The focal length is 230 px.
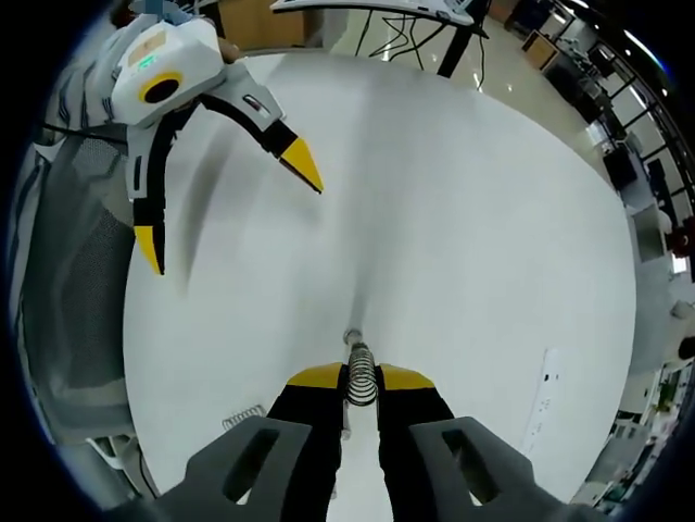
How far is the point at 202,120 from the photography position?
0.744 feet

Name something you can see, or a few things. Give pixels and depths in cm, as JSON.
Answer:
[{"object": "spring", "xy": [361, 375], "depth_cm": 10.5}]

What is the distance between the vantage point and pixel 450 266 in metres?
0.225

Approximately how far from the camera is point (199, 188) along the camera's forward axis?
21.0cm

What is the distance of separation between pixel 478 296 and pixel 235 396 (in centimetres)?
27.4

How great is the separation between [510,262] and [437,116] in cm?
22.3

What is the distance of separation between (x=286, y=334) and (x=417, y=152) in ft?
0.809

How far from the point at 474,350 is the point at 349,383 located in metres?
0.175

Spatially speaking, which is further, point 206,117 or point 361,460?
point 206,117

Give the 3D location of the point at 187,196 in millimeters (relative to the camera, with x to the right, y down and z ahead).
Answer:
(-200, -81, 207)

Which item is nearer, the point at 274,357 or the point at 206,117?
the point at 274,357

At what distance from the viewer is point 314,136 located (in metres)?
0.236

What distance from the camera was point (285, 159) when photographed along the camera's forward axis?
0.149 m

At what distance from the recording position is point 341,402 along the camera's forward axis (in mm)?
76

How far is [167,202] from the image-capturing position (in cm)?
20.2

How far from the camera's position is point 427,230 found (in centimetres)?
22.9

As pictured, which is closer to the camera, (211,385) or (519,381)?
(211,385)

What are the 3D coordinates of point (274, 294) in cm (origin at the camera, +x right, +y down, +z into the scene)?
(-7.7, 2.6, 20.1)
